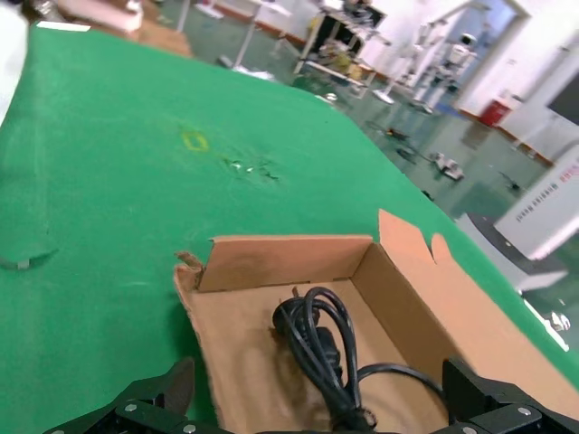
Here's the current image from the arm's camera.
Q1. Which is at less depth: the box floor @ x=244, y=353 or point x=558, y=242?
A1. the box floor @ x=244, y=353

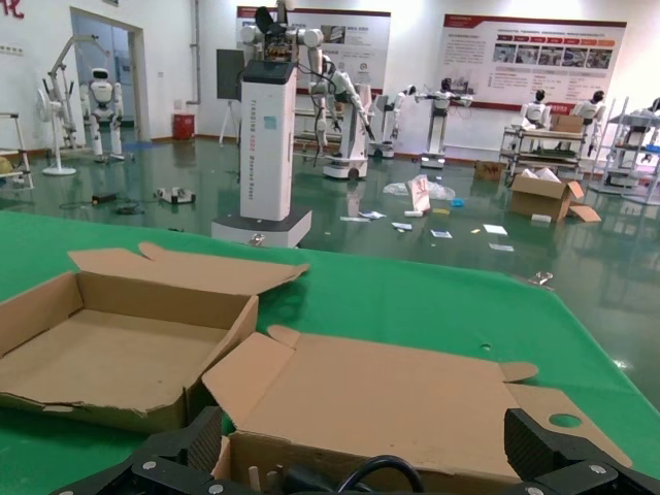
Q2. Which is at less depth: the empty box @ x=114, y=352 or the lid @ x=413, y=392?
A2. the lid

